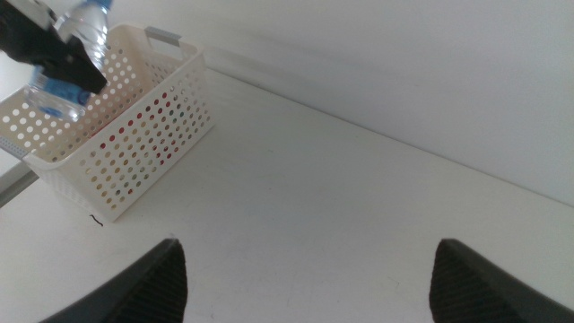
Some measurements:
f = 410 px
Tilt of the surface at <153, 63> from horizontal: 90 deg
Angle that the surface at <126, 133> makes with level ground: 83 deg
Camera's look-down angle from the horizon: 49 deg
